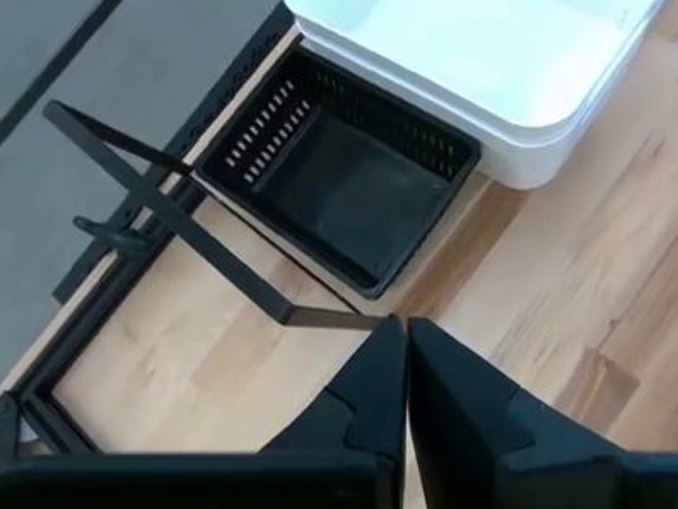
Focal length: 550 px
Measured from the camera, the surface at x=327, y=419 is 7 centimeters away.
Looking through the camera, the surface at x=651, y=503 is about 4 centimeters away.
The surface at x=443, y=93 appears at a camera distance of 33 centimeters.
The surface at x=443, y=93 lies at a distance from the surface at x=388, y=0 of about 14 centimeters.
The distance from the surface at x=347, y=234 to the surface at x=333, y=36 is 14 centimeters.
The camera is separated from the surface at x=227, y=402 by 44 centimeters.
